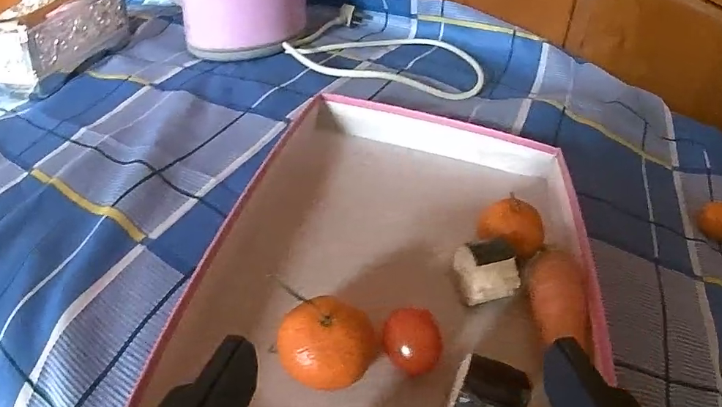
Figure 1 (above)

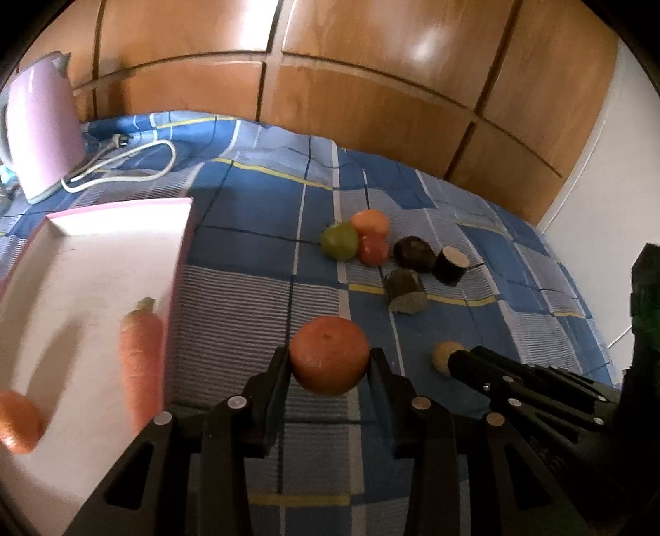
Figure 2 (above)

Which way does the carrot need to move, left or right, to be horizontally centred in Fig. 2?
right
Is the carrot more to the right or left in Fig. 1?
right
